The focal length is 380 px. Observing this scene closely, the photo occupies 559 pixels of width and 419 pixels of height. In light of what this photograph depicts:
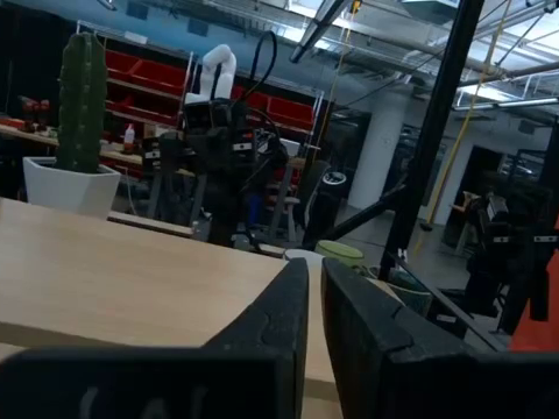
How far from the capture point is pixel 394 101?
4.306 m

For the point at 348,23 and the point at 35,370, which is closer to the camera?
the point at 35,370

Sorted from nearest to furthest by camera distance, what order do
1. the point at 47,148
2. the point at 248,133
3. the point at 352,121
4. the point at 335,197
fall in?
the point at 248,133 < the point at 335,197 < the point at 47,148 < the point at 352,121

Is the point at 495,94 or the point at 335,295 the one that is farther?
the point at 495,94

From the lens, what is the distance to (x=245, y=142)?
584 mm

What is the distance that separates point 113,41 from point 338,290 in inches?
190.11

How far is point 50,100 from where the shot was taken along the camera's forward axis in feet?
11.417

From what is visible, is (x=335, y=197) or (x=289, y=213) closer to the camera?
(x=335, y=197)

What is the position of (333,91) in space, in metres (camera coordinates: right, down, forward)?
(0.620, -1.350, 4.313)

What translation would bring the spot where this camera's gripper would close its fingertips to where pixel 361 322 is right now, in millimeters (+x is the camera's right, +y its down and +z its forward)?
(3, 1, -40)

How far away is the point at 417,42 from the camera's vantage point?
394.6 cm

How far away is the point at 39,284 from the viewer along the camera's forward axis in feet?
0.744

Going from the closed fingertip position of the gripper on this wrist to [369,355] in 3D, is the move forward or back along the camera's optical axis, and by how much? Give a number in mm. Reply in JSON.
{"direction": "back", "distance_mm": 43}

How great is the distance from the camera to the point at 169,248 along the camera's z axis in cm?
34.5

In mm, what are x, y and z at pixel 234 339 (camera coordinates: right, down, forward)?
(-7, 21, 62)

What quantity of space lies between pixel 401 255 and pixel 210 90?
2439 millimetres

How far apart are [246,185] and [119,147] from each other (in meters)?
3.118

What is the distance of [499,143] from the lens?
13.069 ft

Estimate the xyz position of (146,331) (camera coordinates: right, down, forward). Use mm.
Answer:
(-73, 67, 208)

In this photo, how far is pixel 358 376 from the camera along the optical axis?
74mm

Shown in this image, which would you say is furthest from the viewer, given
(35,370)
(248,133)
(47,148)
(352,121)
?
(352,121)

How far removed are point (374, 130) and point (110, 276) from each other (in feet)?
14.264

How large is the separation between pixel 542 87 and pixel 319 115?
236.8 cm

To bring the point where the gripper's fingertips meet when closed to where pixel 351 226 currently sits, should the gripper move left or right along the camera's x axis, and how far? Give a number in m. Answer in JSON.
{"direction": "right", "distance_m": 0.136}

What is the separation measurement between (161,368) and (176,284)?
0.252 m

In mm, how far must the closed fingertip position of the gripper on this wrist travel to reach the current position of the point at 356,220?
685

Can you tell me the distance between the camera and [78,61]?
23.70 inches
